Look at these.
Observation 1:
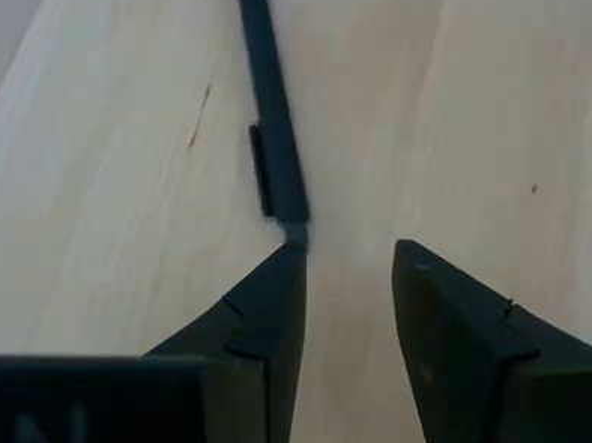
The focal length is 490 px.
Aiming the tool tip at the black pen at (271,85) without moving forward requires 0.022 m to the left and 0.031 m up.
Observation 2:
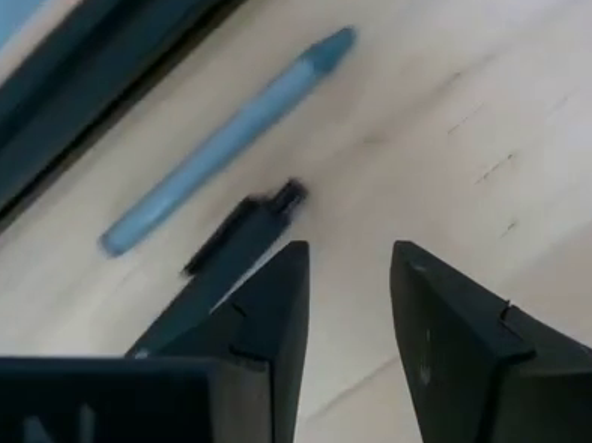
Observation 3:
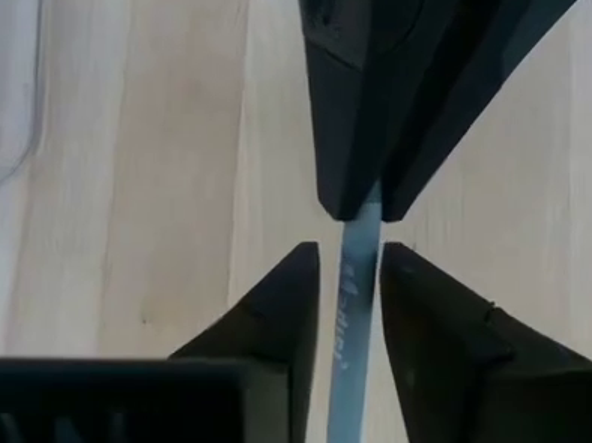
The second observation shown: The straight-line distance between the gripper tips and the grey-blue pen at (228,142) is 0.045 m.
